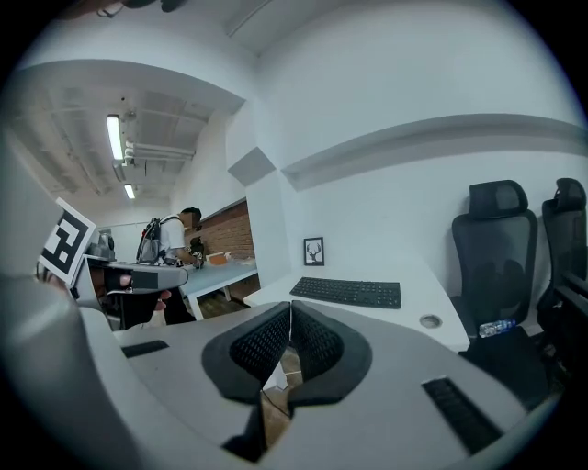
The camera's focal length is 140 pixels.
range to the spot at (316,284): 0.611 m
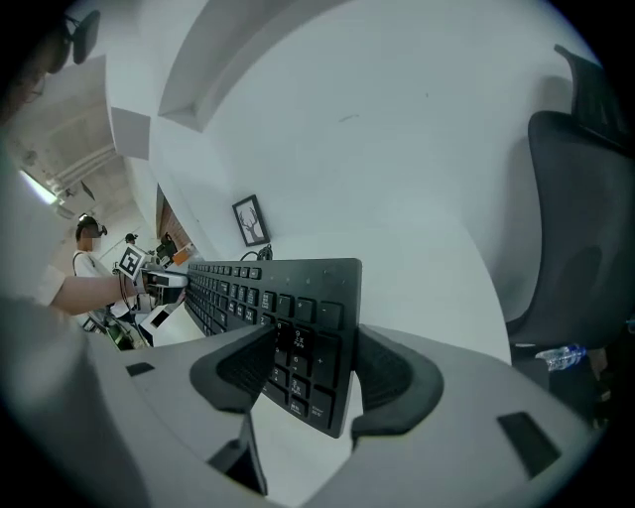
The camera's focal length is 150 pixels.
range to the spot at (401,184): 0.305 m
